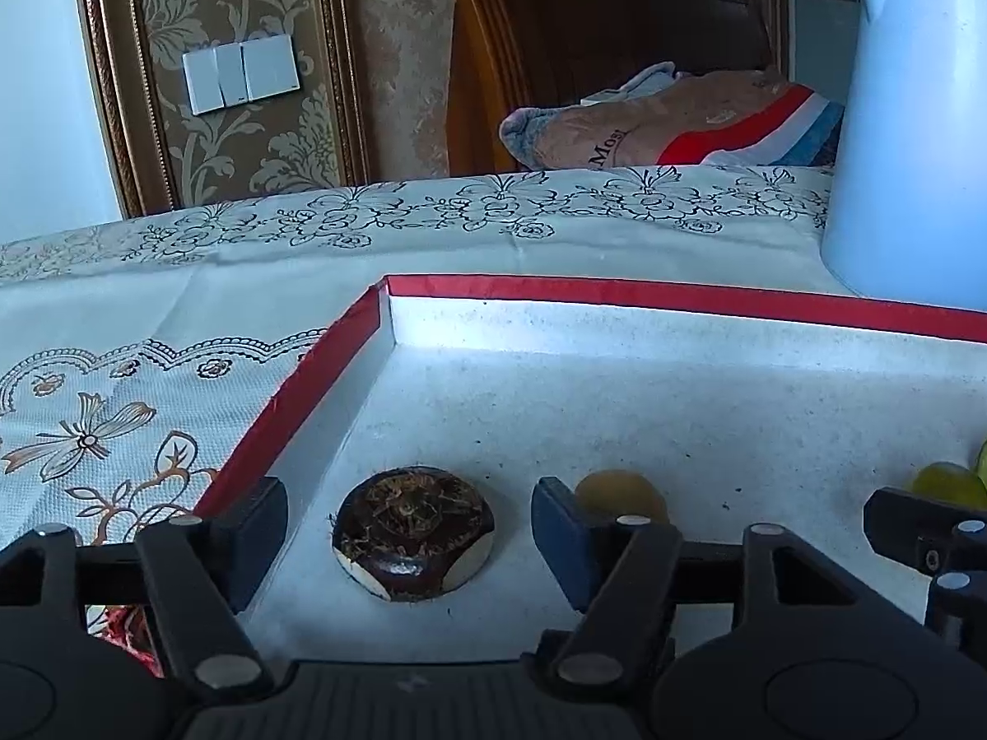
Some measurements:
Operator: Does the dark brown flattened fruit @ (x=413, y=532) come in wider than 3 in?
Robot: Nope.
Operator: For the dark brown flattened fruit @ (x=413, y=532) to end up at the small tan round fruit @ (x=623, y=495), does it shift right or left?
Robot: Right.
